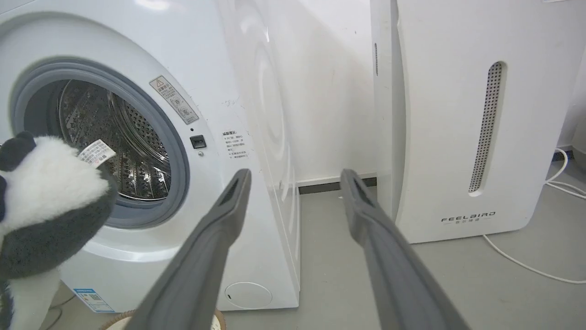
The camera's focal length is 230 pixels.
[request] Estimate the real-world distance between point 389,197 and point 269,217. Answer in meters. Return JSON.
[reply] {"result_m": 0.402}
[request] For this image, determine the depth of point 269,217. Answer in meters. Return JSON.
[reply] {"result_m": 0.424}
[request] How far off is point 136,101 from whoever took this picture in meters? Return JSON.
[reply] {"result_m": 0.350}
